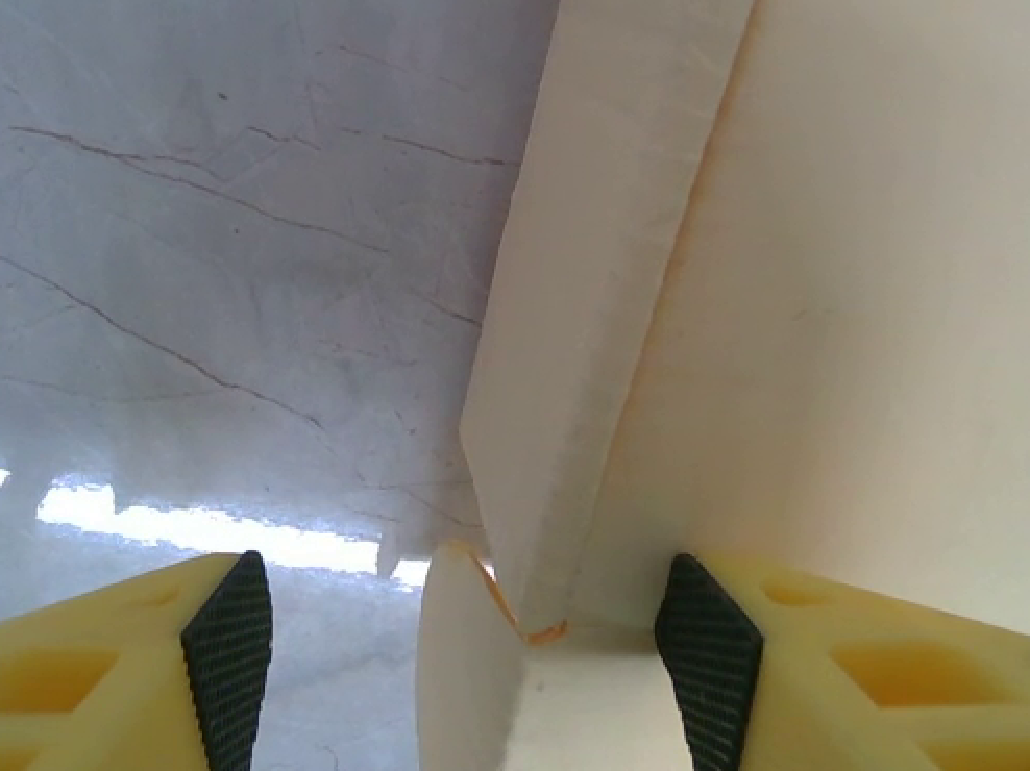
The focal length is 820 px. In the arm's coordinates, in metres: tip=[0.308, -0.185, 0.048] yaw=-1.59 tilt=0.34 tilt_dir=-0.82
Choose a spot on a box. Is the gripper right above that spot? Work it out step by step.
Box: pixel (891, 201)
Going straight down, the gripper lands at: (468, 595)
Gap right in the image ≈ 0.043 m
Gap up in the image ≈ 0.044 m
Image right, in the arm's axes = (cos(yaw), sin(yaw)) = (cos(-1.59), sin(-1.59)) = (-0.019, -1.000)
Image up, in the arm's axes = (-sin(yaw), cos(yaw)) = (1.000, -0.019)
Move = gap right × image right + gap up × image up = 0.043 × (-0.019, -1.000) + 0.044 × (1.000, -0.019) = (0.043, -0.044) m
New position = tip + move = (0.308, -0.185) + (0.043, -0.044) = (0.351, -0.229) m
Length of the move = √(0.043² + (-0.044)²) = 0.062 m
Lined up (within 0.02 m)? 0.062 ≥ 0.02, so no
